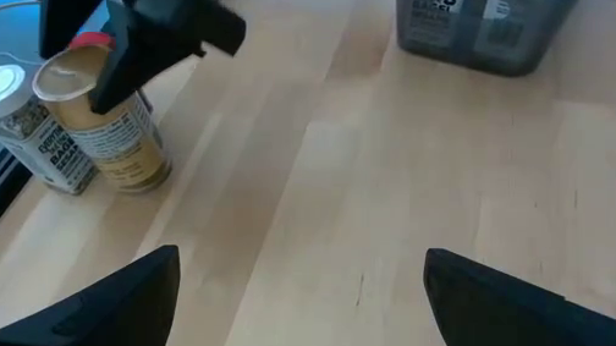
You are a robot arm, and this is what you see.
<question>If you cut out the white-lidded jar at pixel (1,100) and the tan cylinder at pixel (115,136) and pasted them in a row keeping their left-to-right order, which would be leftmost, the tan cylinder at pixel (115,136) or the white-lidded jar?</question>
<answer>the white-lidded jar</answer>
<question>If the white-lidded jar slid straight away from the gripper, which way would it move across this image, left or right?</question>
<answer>left</answer>
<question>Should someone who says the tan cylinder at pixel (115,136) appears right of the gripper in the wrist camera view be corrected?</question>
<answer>yes</answer>
